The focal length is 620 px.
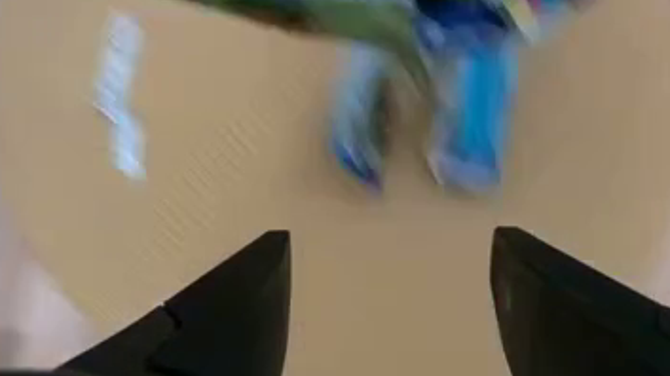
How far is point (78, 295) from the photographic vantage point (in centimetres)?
28.7

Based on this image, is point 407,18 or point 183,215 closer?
point 407,18

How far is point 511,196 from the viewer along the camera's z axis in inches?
12.44

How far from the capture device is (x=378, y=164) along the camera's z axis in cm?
31.1

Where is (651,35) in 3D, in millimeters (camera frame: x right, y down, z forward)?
(182, -88, 345)

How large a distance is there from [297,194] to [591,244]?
0.501ft

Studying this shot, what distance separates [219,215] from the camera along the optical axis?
299 mm

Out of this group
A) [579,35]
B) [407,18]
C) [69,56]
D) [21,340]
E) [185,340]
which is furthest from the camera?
[579,35]

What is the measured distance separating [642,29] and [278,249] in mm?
325

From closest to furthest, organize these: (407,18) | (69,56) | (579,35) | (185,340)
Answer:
(185,340) < (407,18) < (69,56) < (579,35)

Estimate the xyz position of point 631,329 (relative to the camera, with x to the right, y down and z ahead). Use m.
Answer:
(0.033, 0.016, 0.069)

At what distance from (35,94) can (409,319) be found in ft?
0.705

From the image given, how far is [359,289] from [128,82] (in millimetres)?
155

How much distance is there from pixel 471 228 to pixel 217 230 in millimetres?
126

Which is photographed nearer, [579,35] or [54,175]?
[54,175]

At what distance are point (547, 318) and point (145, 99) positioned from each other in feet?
0.863

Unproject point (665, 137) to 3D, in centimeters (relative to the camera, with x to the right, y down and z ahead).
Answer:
(18.1, -2.8, 33.3)

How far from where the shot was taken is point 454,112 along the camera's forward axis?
303 mm

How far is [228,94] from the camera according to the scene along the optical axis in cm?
31.2

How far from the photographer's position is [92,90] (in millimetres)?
306

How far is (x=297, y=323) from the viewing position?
293mm

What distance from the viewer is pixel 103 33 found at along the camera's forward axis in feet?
1.026
